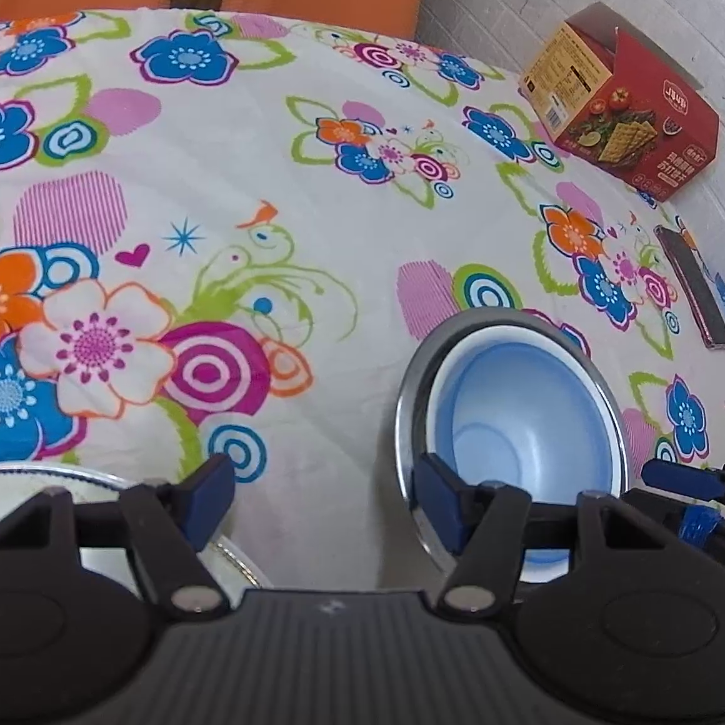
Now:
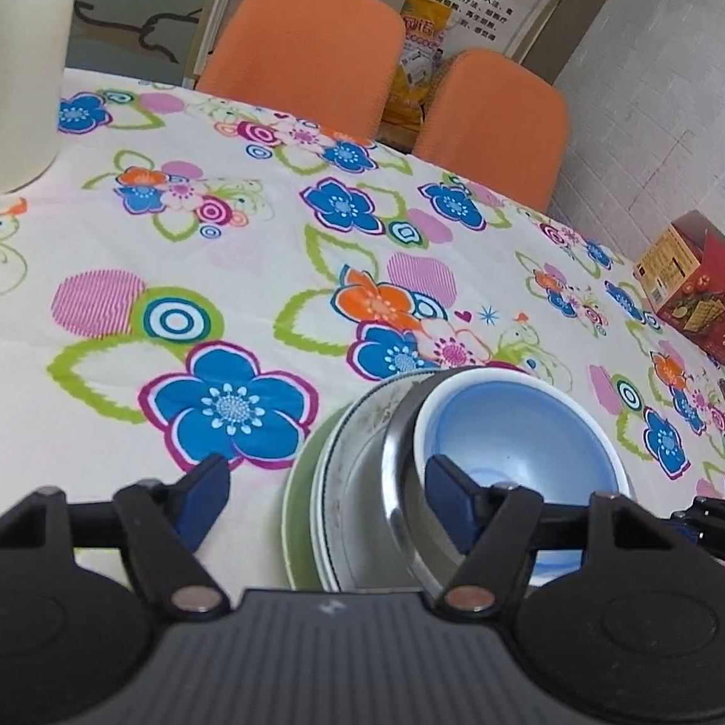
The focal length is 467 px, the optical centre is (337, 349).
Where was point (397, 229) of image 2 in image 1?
[57, 138]
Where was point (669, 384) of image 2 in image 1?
[572, 253]
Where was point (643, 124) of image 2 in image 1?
out of view
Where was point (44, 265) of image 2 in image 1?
out of view
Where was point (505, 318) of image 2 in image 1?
[220, 231]
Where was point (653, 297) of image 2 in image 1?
[548, 120]
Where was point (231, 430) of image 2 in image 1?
out of view
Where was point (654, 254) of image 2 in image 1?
[545, 63]
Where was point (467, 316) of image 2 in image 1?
[140, 255]
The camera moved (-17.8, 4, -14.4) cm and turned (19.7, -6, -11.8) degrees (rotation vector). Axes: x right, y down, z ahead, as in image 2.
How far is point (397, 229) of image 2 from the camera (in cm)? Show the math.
Same point in image 1: (57, 138)
Lens distortion: too large to triangulate
Depth ≈ 41.9 cm
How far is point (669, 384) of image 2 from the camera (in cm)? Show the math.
Same point in image 1: (572, 253)
Lens distortion: too large to triangulate
Depth ≈ 46.6 cm
